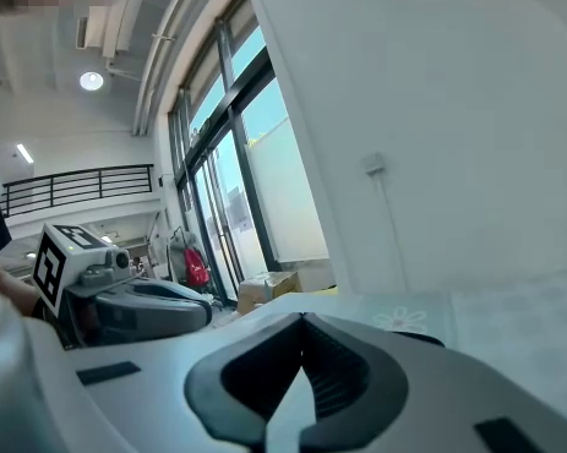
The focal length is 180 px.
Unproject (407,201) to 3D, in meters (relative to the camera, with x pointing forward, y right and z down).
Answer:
(0.667, 0.513, -0.107)

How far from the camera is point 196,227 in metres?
3.205

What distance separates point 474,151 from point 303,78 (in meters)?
0.948

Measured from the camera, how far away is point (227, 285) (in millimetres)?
2874

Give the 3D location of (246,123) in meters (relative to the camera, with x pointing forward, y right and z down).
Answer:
(1.853, -0.416, -1.109)

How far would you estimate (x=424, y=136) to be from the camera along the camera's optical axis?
564mm

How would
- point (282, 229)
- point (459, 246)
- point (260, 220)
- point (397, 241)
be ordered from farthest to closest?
point (260, 220), point (282, 229), point (397, 241), point (459, 246)

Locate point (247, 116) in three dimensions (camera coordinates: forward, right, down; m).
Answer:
(1.823, -0.402, -1.167)

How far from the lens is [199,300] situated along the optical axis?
16.2cm

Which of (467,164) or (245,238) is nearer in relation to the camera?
(467,164)

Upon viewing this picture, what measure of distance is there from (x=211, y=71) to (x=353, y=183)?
3.007 meters

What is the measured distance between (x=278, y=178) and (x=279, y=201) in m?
0.208

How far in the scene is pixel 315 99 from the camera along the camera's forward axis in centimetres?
87.9

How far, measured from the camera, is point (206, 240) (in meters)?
2.981

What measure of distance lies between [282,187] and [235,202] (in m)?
0.788

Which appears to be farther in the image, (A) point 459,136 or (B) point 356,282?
(B) point 356,282

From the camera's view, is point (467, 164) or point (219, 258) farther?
point (219, 258)

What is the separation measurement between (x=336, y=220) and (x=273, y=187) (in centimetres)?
90.1

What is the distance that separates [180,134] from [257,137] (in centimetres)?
256.0

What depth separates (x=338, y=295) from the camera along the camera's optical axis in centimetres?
67.8

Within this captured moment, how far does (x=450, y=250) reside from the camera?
565 millimetres

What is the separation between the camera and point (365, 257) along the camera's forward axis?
84.8 cm

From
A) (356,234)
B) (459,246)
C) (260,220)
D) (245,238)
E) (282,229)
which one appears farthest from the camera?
(245,238)
